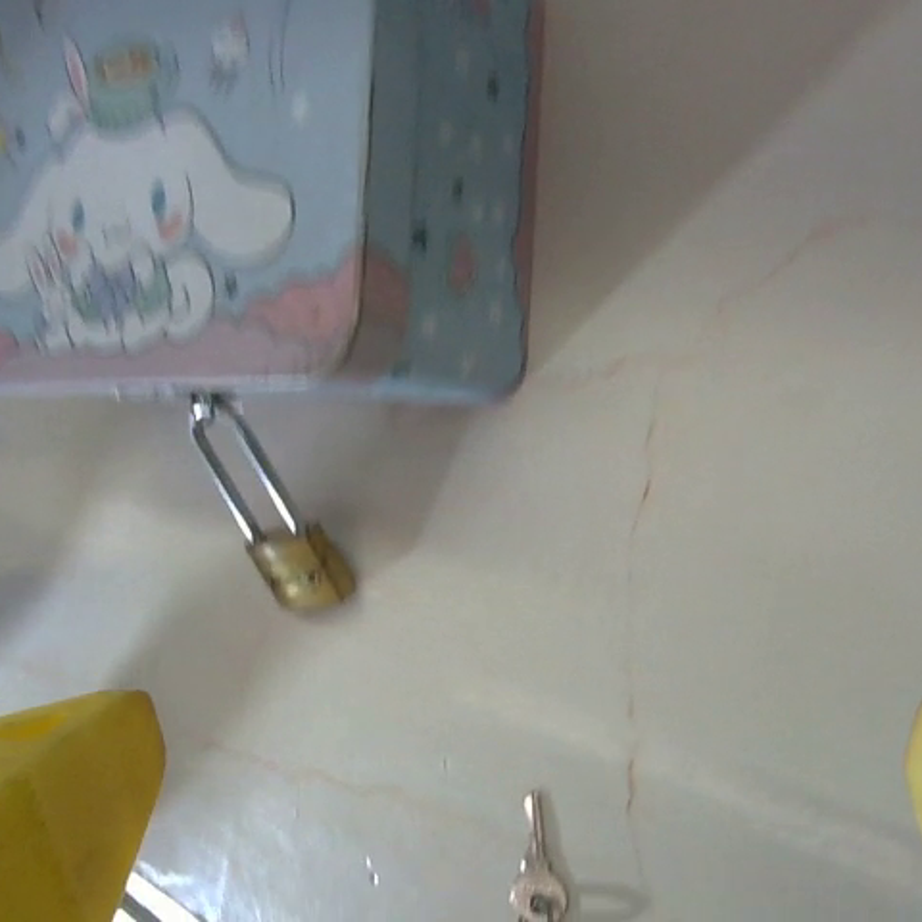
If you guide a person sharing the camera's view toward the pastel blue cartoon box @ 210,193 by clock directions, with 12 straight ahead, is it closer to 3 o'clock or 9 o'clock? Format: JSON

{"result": "9 o'clock"}

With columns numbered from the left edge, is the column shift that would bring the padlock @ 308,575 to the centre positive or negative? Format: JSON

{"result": "positive"}

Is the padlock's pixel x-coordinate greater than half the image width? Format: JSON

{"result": "no"}

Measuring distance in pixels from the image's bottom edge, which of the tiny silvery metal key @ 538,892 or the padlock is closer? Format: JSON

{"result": "the tiny silvery metal key"}

